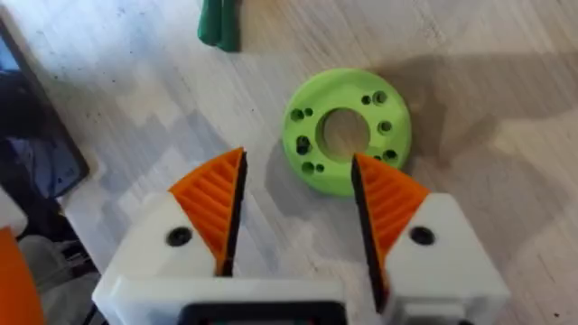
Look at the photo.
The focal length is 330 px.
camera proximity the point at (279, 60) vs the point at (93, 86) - The point at (279, 60)
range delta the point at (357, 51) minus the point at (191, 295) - 11cm
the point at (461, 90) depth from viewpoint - 21cm
